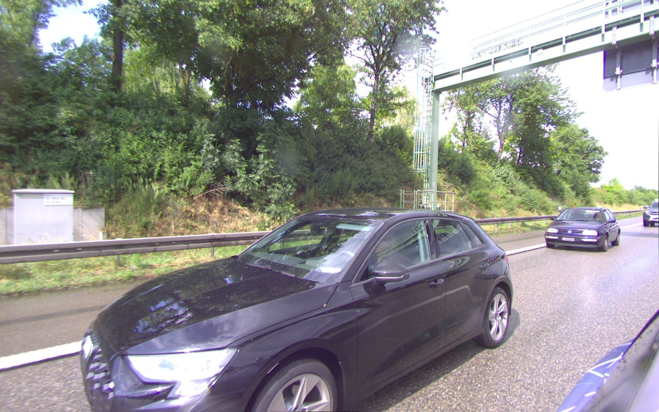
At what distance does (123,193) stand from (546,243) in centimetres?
1456

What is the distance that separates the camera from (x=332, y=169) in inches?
708

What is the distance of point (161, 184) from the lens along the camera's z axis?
11406mm

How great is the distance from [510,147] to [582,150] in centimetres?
1128

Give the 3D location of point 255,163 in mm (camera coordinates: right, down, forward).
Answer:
(-2615, -1396, 12767)

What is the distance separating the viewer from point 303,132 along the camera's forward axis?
18698 millimetres

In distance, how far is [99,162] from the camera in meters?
10.4

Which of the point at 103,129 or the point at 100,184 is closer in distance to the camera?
the point at 100,184

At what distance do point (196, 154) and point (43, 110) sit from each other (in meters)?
4.58

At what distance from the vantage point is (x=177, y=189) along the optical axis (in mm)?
11420

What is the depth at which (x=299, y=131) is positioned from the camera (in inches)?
646

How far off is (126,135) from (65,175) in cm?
231

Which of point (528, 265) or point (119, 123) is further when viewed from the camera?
point (119, 123)

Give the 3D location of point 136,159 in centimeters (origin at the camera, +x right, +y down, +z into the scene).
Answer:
(-609, -132, 1099)

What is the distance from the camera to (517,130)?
39.0 metres

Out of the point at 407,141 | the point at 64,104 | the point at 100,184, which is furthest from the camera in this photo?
the point at 407,141

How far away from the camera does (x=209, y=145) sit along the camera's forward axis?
14.6m

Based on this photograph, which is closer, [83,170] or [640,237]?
[83,170]

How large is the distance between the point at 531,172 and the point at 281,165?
34244mm

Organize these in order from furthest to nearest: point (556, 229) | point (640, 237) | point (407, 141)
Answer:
point (407, 141) > point (640, 237) > point (556, 229)

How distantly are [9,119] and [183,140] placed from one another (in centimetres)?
456

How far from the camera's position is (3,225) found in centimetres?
819

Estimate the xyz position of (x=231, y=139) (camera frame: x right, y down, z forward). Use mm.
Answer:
(-3296, -2104, 11960)
